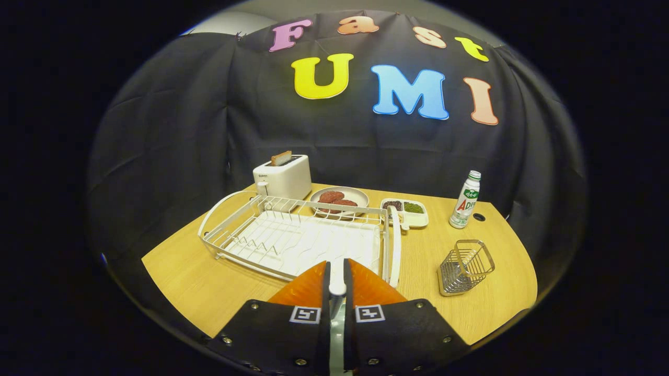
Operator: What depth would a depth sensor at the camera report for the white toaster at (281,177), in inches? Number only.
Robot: 19.0
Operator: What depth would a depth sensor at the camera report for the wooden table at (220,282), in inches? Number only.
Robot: 9.9
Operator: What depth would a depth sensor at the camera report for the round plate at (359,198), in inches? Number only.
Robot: 24.8
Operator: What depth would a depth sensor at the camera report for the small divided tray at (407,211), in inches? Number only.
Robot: 20.8
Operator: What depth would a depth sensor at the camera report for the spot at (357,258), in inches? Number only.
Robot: 13.5
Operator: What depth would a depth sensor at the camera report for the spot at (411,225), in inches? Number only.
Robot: 18.1
